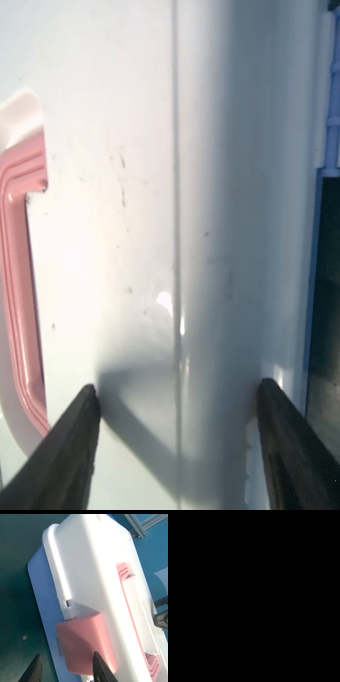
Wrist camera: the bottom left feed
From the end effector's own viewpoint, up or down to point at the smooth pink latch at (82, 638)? up
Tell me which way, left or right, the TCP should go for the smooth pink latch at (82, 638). right
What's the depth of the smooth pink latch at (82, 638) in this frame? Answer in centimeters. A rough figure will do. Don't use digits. nine centimetres
